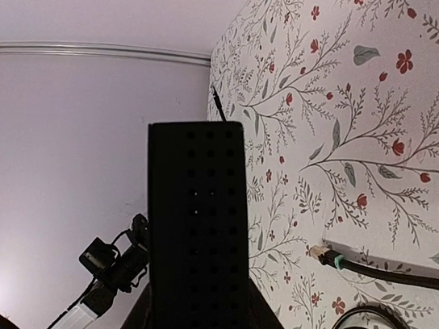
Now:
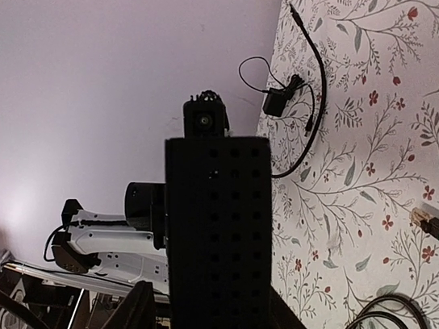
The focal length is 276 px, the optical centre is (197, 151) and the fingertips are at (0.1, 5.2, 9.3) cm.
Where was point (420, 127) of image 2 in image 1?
[298, 197]
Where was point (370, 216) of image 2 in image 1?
[276, 274]
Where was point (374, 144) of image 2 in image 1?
[272, 215]
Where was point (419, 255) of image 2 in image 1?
[309, 301]
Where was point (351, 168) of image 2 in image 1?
[260, 236]
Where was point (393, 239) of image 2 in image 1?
[292, 291]
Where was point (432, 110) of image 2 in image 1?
[305, 182]
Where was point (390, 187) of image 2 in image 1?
[285, 249]
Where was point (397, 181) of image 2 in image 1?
[288, 243]
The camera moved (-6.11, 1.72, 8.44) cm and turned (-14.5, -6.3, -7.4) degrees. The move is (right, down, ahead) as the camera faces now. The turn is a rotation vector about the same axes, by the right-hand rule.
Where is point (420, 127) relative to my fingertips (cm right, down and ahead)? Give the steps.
Same point in image 1: (298, 197)
Lens distortion: too large to triangulate
Depth by eye ≈ 18.9 cm
Right of the camera ≈ 19.8 cm
Down from the camera ≈ -2.1 cm
From the fingertips = (right, down, depth) − fingertips = (19.8, -2.1, 18.9) − (0.1, 5.2, 9.3) = (19.7, -7.3, 9.6) cm
Between the fingers? no
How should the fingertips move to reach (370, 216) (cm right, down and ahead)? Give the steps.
Same point in image 1: (276, 274)
Lens distortion: too large to triangulate
Depth by eye ≈ 24.0 cm
Right of the camera ≈ 17.8 cm
Down from the camera ≈ 6.7 cm
From the fingertips = (right, down, depth) − fingertips = (17.8, 6.7, 24.0) − (0.1, 5.2, 9.3) = (17.7, 1.5, 14.7) cm
Between the fingers? no
